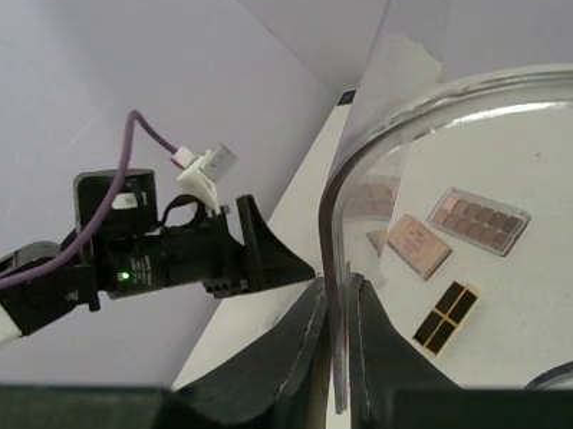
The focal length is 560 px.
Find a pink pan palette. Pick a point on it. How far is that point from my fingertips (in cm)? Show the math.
Where the fingertips would meet: at (342, 292), depth ≈ 14.9 cm
Pink pan palette: at (483, 221), depth ≈ 62.1 cm
Ahead = object depth - fingertip depth = 62.1 - 14.9 = 47.2 cm
Right of the fingertips ≈ 13.5 cm
Down from the fingertips ≈ -2.5 cm
Total distance = √(ahead² + right² + down²) = √(47.2² + 13.5² + (-2.5)²) = 49.2 cm
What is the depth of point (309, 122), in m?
1.065
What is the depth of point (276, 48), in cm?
101.4
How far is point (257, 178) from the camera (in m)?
1.005
